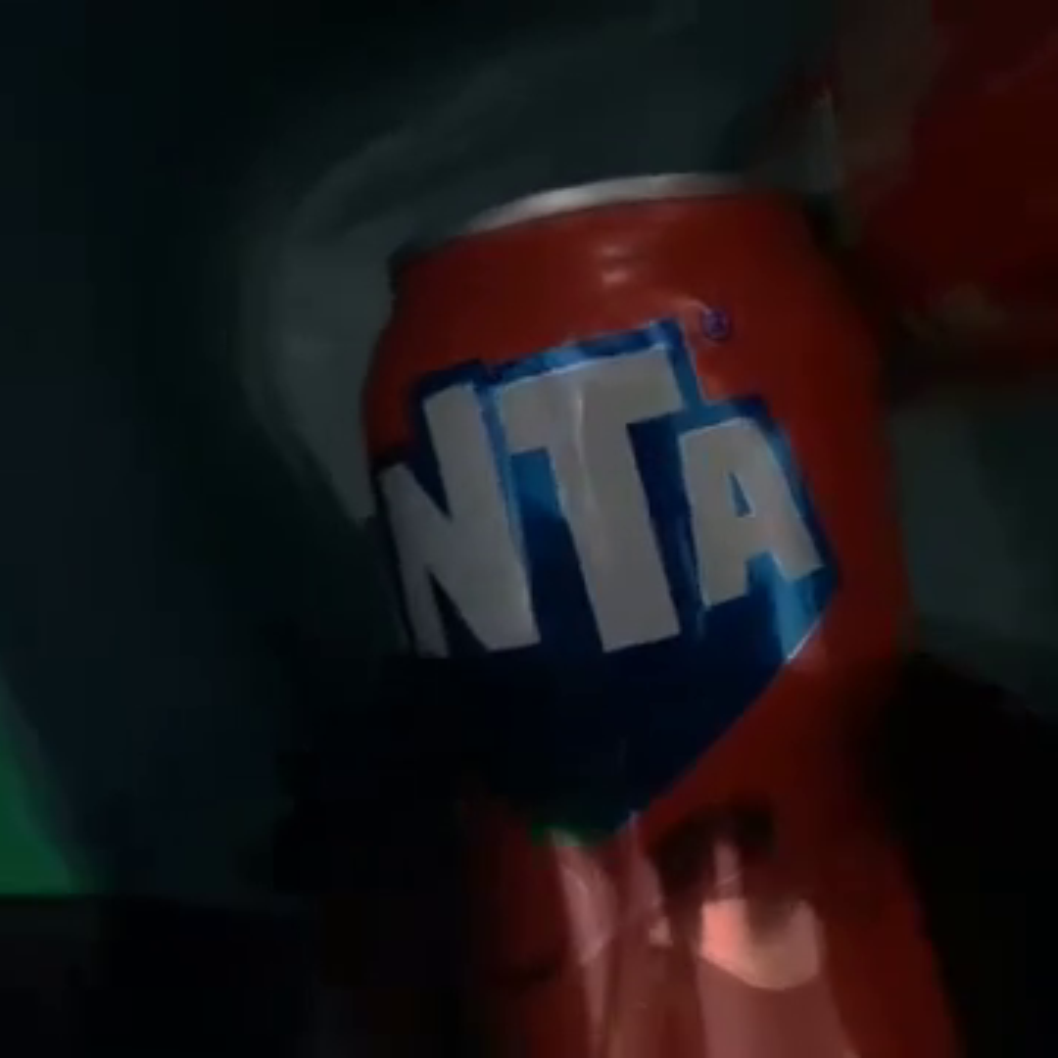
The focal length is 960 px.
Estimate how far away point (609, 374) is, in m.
0.089
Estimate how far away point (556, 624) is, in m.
0.090
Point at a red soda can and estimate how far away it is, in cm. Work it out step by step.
Location: (624, 401)
Edge pixels: (433, 658), (903, 603)
Span in pixels = √((903 − 433)² + (658 − 603)²) = 473 px
True span ≈ 4.8 cm
Distance from the camera = focal length × true span ÷ span in pixels = 960 × 4.8 ÷ 473 = 9.7 cm
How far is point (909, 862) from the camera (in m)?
0.090
